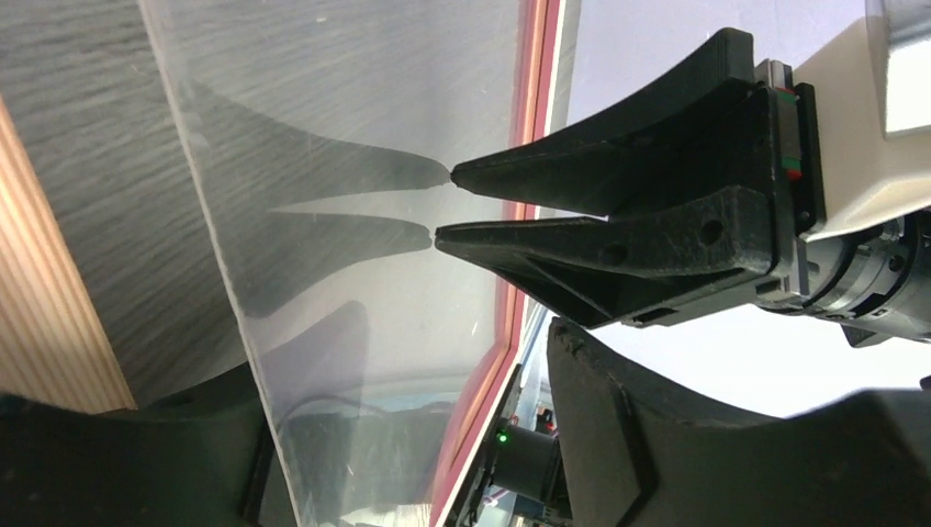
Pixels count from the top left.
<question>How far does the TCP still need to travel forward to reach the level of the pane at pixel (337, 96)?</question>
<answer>0.049 m</answer>
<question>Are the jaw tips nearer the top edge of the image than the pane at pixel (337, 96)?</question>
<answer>no</answer>
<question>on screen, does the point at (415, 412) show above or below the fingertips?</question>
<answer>below</answer>
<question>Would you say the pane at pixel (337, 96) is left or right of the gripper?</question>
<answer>left</answer>
